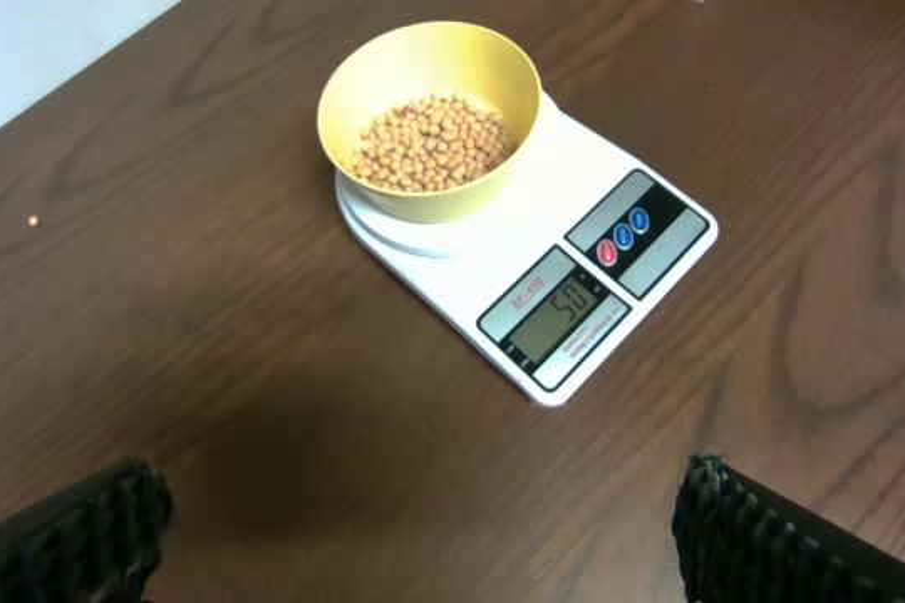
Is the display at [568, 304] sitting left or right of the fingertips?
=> Right.
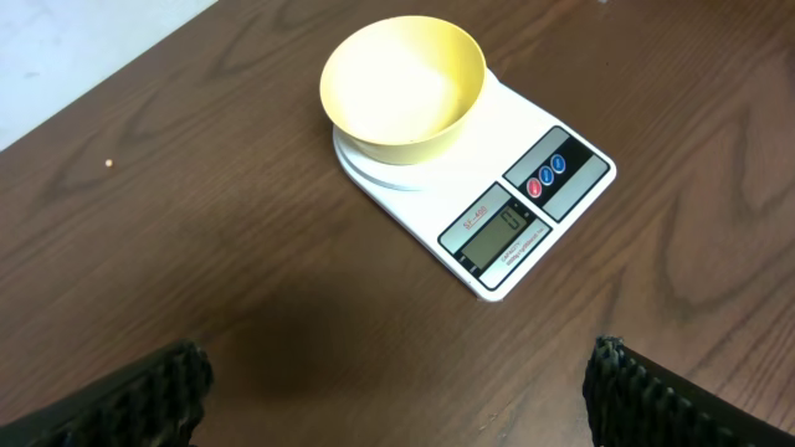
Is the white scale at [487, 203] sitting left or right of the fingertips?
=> Right.
